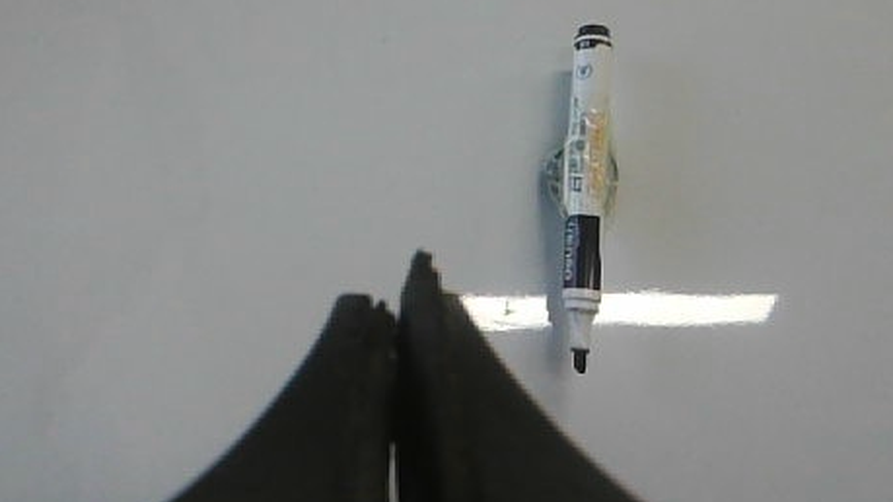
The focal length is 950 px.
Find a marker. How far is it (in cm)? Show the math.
Location: (588, 176)
Endpoints: (573, 358), (599, 26)
Size in the image = sqrt((599 - 573)^2 + (358 - 26)^2) = 333 px
True size ≈ 13.5 cm
Distance = focal length * true size / size in the image = 950 * 13.5 / 333 = 38.5 cm
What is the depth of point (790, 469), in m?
0.371
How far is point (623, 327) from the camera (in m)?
0.386
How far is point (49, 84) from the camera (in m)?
0.412
